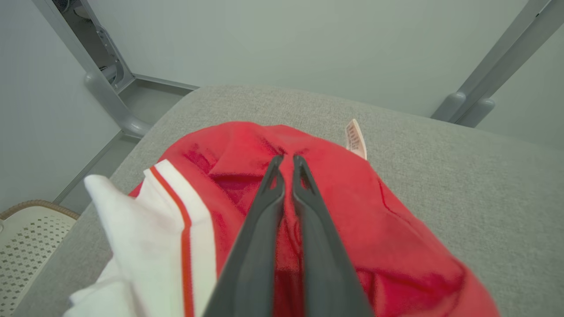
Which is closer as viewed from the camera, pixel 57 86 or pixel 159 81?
pixel 57 86

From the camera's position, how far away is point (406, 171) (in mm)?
197

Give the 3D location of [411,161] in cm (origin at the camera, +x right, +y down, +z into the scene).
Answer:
(12.4, 0.9, 20.4)

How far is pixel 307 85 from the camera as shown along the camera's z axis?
22.51 inches

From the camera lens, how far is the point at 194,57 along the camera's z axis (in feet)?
1.970

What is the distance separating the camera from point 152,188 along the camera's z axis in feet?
0.434

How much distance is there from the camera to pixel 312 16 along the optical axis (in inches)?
17.25

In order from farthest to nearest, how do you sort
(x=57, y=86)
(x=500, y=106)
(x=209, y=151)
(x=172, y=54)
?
(x=172, y=54) > (x=500, y=106) > (x=57, y=86) > (x=209, y=151)

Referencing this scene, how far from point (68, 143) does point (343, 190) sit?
1.992 ft

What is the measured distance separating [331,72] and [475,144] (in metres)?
0.364

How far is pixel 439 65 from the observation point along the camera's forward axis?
1.448ft

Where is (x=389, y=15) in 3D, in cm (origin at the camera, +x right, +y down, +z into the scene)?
(20.3, -26.0, 39.8)

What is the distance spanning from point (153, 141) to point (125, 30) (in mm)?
584

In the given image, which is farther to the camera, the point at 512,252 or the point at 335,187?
the point at 512,252

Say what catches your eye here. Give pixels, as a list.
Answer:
- white band (150, 220)
- pale perforated basket (22, 246)
- pale label (356, 138)
- garment (396, 220)

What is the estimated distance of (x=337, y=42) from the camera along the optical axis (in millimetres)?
466

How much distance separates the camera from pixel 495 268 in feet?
0.489

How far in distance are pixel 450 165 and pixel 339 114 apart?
0.392 ft
